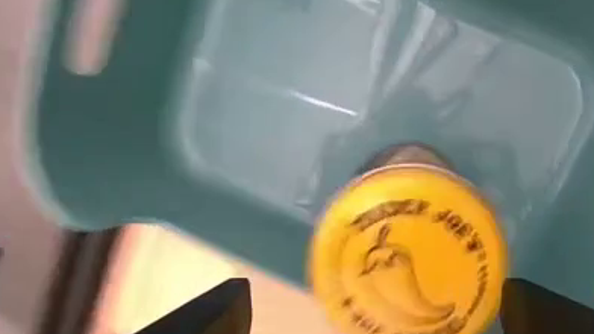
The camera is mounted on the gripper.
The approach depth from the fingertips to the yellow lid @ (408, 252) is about 1 centimeter.
